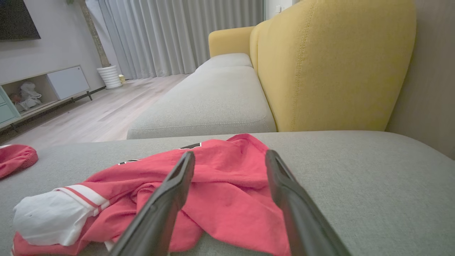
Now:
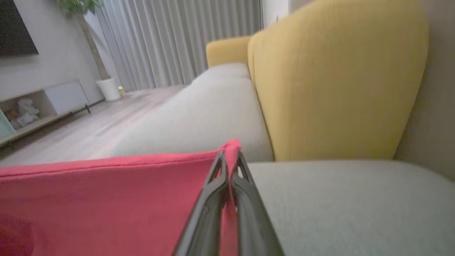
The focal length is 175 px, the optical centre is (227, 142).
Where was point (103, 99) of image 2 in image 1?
[104, 87]
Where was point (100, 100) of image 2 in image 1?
[100, 87]
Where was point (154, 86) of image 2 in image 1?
[154, 75]
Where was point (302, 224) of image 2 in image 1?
[306, 166]
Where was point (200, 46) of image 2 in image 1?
[201, 37]
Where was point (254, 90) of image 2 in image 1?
[258, 78]
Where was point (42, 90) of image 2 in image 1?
[45, 74]
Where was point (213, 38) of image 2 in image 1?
[215, 29]
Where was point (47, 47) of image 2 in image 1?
[49, 31]
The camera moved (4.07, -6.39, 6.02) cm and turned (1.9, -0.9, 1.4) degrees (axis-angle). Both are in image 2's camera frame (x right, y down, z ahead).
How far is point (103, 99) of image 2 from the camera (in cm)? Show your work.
Match in image 1: (104, 87)
Lens distortion: small
With the camera's turn undone = (104, 87) rotated by (-1.9, 0.9, -1.4) degrees = (108, 97)
Parallax in x = 108 − 103 = 5 px, too small to triangulate
Depth by eye ≈ 320.7 cm
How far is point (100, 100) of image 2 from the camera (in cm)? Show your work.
Match in image 1: (100, 87)
Lens distortion: small
With the camera's turn undone = (100, 87) rotated by (-1.9, 0.9, -1.4) degrees = (104, 97)
Parallax in x = 104 − 100 = 4 px, too small to triangulate
Depth by eye ≈ 311.5 cm
